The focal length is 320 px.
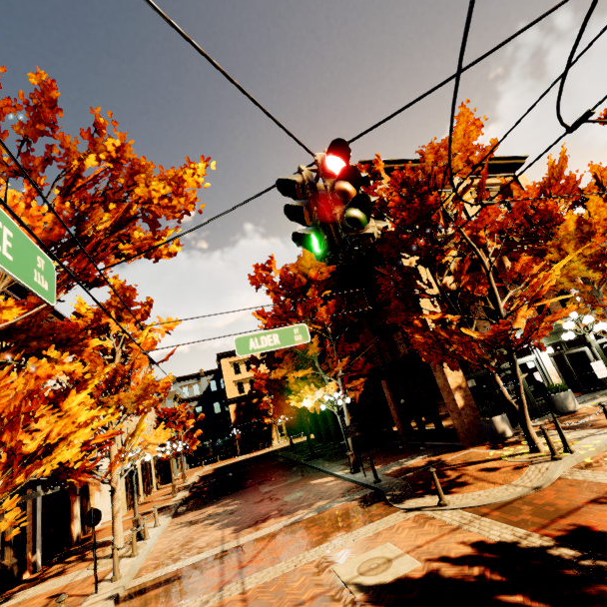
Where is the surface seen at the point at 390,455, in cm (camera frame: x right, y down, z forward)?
(422, 733, 1530)

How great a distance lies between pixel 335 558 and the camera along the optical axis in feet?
22.7

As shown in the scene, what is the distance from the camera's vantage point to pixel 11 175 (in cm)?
650

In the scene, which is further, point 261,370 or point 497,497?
point 261,370

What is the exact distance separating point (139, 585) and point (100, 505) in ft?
52.6

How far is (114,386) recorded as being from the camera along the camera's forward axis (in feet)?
42.1

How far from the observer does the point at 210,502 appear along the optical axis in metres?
17.5

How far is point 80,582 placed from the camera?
10001mm

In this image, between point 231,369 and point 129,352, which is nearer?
point 129,352

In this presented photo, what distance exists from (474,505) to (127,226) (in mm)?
10845

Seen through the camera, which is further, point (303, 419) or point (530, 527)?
point (303, 419)

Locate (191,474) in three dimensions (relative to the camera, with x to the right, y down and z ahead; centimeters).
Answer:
(-1295, 1977, 3711)

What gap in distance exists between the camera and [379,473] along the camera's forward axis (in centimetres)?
1242

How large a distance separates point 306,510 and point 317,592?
543 centimetres

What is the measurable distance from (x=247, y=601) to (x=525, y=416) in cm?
895

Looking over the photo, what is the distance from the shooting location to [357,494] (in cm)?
1102

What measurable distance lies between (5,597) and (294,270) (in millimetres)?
15408

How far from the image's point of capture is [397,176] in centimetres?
1174

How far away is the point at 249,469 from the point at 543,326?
2526cm

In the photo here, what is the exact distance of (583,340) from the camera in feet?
103

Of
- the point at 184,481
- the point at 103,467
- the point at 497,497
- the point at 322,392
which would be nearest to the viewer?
the point at 497,497

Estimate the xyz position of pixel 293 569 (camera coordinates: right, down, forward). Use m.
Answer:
(-0.22, 5.83, 7.00)

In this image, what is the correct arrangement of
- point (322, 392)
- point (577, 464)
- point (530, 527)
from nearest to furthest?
point (530, 527)
point (577, 464)
point (322, 392)
